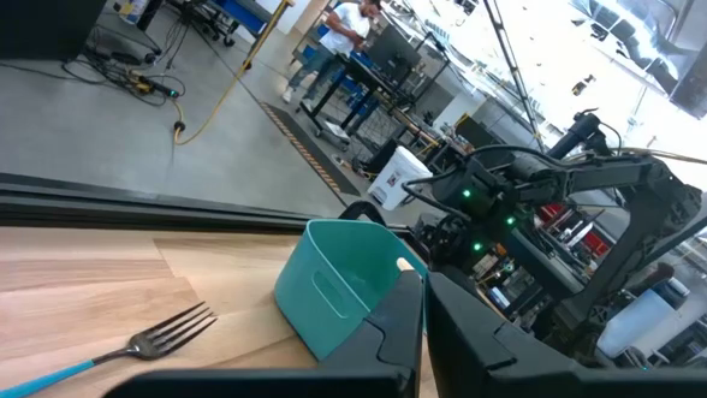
**Question:** Which way could the teal-handled fork at (161, 338) slide in the image and risk hitting the handle at (22, 391), right or left?
1) left 2) right
**Answer:** 1)

**Question:** If a divider is placed between the teal-handled fork at (161, 338) and the handle at (22, 391), on which side of it in the image does the handle at (22, 391) end up, left or right?
1) left 2) right
**Answer:** 1)

